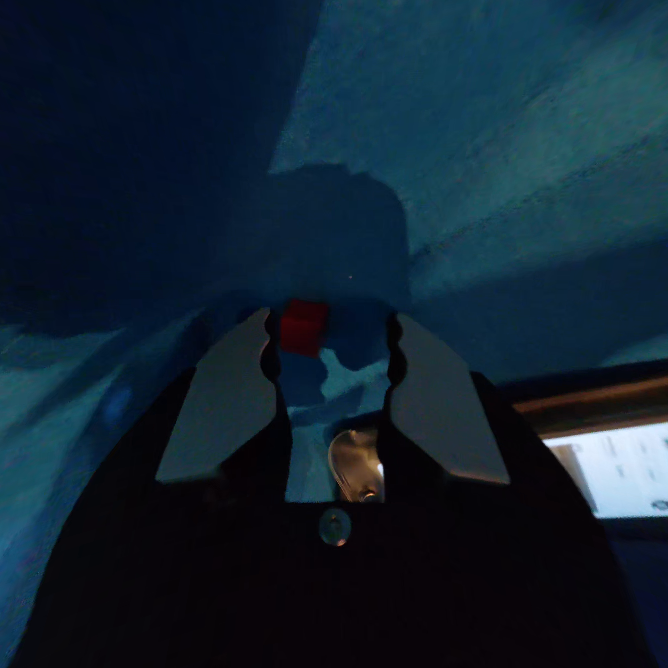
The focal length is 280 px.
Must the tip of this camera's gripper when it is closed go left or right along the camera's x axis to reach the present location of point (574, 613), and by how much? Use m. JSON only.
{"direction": "right", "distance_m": 0.035}

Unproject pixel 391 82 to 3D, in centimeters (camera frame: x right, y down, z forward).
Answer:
(1.9, -8.1, 9.0)

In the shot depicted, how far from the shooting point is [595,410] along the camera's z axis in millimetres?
129

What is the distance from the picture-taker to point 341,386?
0.166m

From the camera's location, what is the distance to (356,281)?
0.427 ft

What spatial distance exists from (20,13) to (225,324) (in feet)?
0.373

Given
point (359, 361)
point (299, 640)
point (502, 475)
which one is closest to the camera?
point (299, 640)

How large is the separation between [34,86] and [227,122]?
0.189 feet

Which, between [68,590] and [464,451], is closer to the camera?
[68,590]

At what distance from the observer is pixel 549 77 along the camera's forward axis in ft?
0.275

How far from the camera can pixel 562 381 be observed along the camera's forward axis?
0.137 meters

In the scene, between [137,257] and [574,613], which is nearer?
[574,613]

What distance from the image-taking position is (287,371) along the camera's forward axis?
16.6 cm

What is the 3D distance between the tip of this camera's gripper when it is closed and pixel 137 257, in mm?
88

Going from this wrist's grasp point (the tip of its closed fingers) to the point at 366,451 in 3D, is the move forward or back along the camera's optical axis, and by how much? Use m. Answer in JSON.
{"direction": "forward", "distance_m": 0.031}

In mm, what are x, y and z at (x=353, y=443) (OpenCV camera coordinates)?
(12, 68, 175)

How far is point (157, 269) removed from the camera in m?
0.119

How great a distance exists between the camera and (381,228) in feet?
0.382

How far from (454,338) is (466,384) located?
57 mm

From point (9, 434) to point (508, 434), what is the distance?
159 mm

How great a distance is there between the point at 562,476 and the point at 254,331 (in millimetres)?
98

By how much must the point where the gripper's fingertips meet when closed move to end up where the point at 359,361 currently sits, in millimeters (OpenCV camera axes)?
(13, 25, 11)

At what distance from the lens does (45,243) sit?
0.098m

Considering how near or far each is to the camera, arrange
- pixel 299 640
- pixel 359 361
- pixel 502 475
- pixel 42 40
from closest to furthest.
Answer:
pixel 299 640 → pixel 502 475 → pixel 42 40 → pixel 359 361

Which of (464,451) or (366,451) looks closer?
(464,451)

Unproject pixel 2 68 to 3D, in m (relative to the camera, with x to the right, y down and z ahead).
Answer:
(-0.101, -0.081, 0.085)

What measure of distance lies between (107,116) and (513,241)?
0.499 feet
